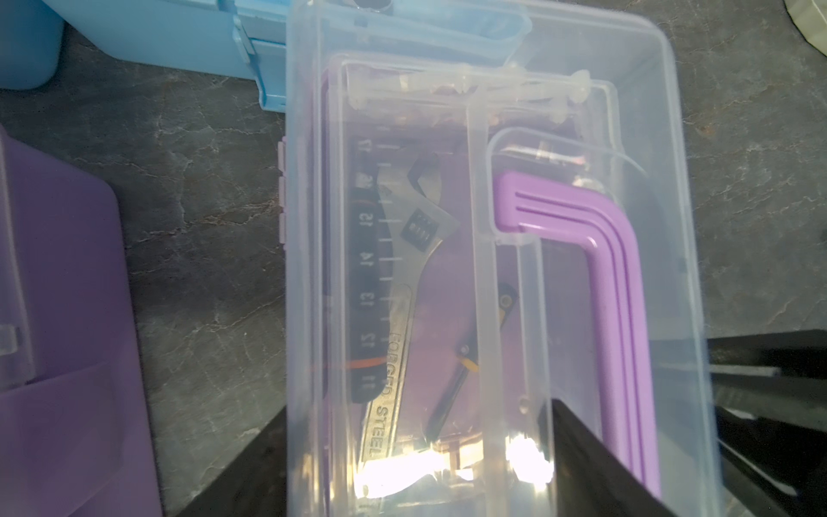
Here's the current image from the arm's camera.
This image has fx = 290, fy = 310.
Q: In gripper coordinates, how is the purple handle near (561, 212) offset from the fingertips (centimetres)? Round it.
A: Right 4 centimetres, up 6 centimetres, forward 2 centimetres.
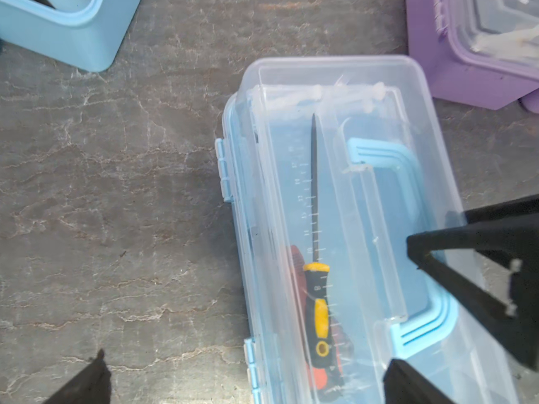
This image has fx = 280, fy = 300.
Q: In gripper coordinates, how is the lid near (509, 11) offset from the fingertips (centimetres)? Round it.
A: Right 27 centimetres, up 14 centimetres, forward 28 centimetres.
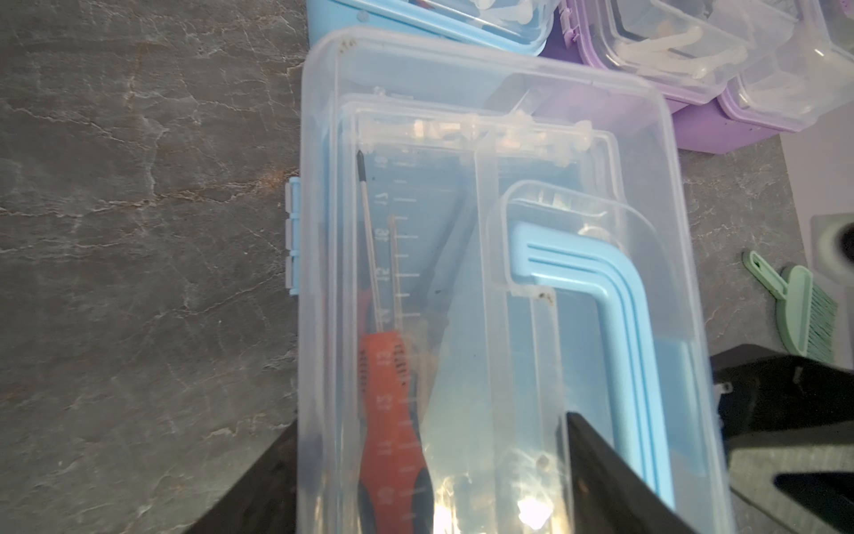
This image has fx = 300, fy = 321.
Q: In gripper coordinates, how is the lid near (686, 43) offset from the fingertips (centimetres)? Round it.
A: Right 19 centimetres, up 12 centimetres, forward 20 centimetres.
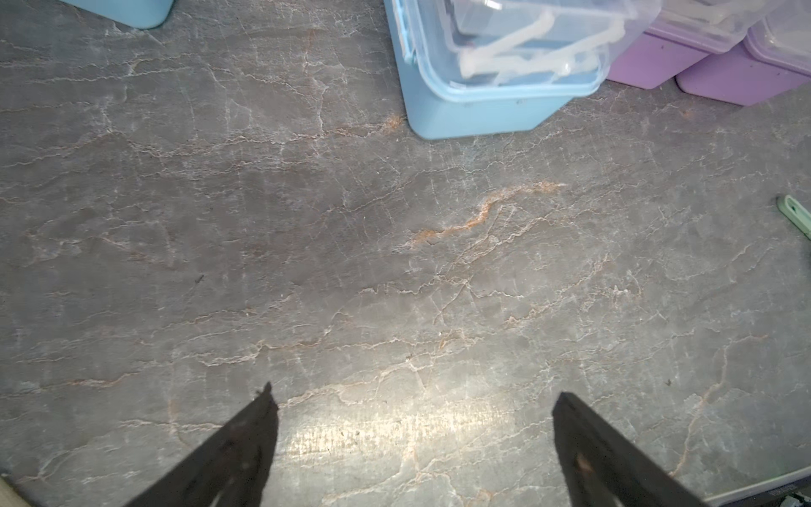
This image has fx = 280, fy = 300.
Q: In gripper coordinates, how is the lid near (488, 50) offset from the fingertips (centimetres)? Round it.
A: Right 5 centimetres, up 11 centimetres, forward 13 centimetres.
